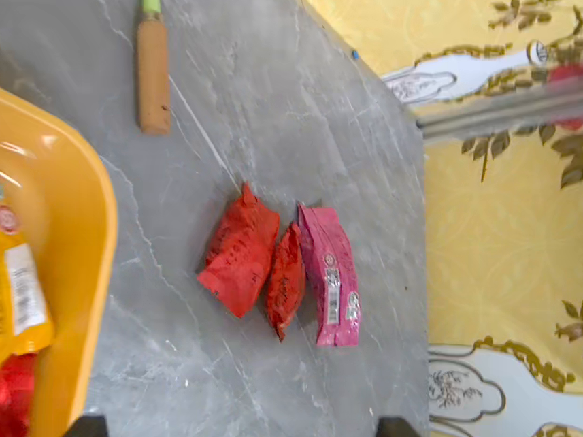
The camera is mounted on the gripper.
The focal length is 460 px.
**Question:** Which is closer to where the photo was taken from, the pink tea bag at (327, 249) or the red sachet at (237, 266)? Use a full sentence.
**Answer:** Between the red sachet at (237, 266) and the pink tea bag at (327, 249), the nearer to the camera turns out to be the red sachet.

